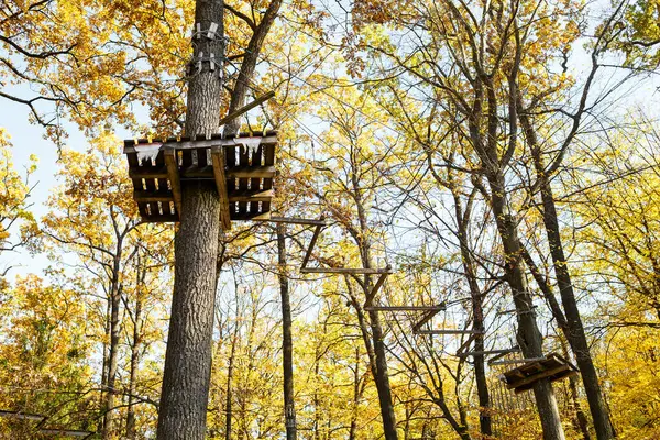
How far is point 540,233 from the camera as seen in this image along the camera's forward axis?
40.2 ft

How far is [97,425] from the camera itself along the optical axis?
1580 centimetres

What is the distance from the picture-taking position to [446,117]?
30.6 ft

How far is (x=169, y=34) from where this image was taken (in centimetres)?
959

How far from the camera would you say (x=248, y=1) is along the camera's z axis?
9.08m

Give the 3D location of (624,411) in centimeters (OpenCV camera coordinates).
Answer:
(794, 518, 1438)

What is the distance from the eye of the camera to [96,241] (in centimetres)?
1484

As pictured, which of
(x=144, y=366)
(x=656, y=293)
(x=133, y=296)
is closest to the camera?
(x=656, y=293)

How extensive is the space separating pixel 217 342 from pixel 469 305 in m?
10.9

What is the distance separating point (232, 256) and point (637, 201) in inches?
339

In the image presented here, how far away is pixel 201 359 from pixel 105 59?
7.05 metres

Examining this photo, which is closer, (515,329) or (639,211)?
(515,329)

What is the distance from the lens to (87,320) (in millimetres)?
17203

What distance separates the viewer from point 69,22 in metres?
9.77

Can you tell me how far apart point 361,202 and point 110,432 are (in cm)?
784

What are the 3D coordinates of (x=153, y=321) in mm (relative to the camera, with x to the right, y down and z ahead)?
(-5996, 3456, 18094)

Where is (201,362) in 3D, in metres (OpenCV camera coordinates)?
(-1.11, 1.24, 4.63)

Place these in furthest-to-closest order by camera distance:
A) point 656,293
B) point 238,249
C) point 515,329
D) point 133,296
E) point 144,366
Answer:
1. point 144,366
2. point 133,296
3. point 238,249
4. point 656,293
5. point 515,329

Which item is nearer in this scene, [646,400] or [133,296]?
[646,400]

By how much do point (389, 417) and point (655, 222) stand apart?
22.9 ft

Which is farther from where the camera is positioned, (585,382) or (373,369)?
(373,369)

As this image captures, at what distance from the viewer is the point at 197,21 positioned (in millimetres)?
6520

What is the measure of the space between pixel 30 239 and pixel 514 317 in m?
12.0
